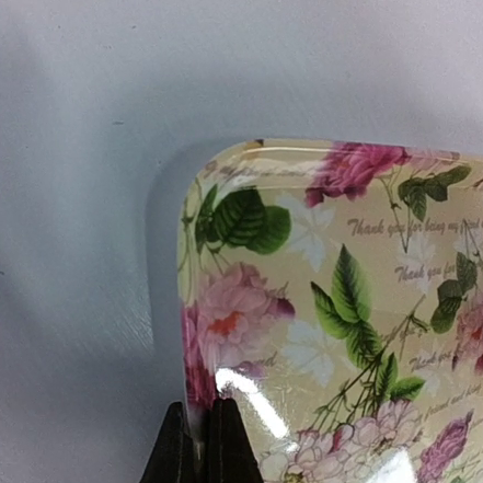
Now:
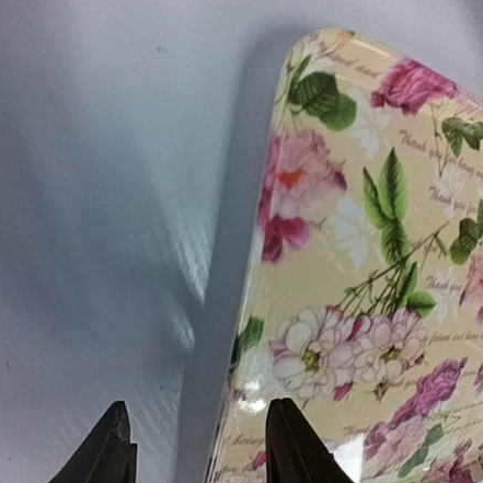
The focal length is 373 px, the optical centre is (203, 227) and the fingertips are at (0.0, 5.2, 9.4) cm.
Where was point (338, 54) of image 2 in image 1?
[251, 168]
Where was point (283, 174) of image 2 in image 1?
[216, 323]
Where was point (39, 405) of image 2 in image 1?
out of view
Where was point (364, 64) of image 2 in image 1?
[286, 168]
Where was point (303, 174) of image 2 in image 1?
[240, 316]
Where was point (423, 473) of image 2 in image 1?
out of view
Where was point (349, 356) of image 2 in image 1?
[336, 464]
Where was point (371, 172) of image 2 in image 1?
[321, 283]
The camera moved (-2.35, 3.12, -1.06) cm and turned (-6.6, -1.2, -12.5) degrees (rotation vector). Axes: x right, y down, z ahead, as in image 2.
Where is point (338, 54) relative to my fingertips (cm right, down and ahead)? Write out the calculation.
Same point in image 1: (251, 168)
Lens distortion: too large to triangulate
Estimated depth ≈ 10.2 cm
Right of the camera ≈ 4.2 cm
Down from the camera ≈ -5.4 cm
Offset = (right, down, depth) − fingertips = (4.2, -5.4, 10.2) − (0.0, 5.2, 9.4) = (4.2, -10.6, 0.8) cm
If I closed now, would that point be between the fingertips? no
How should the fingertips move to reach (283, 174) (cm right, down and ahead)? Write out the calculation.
Same point in image 1: (216, 323)
Lens distortion: small
Without the rotation = (216, 323) rotated by (6.6, 1.2, 12.5) degrees = (207, 280)
Shift in y = 280 − 174 = 106 px
Pixels from centre = 280 − 227 = 53 px
Depth = (focal length × move down − pixels from centre × move ahead) / shift = (373 × 3.12 − 53 × (-1.06)) / 106 = (1163.76 − (-56.18)) / 106 = 1219.94 / 106 = 11.5 cm
Right of the camera = (x − centre x) × depth / focal length = (283 − 203) × 11.5 / 373 = 2.5 cm
Down from the camera = (y − centre y) × depth / focal length = (174 − 227) × 11.5 / 373 = -1.6 cm
Offset = (right, down, depth) − fingertips = (2.5, -1.6, 11.5) − (0.0, 5.2, 9.4) = (2.5, -6.8, 2.1) cm
If I closed now, would that point be between the fingertips? no
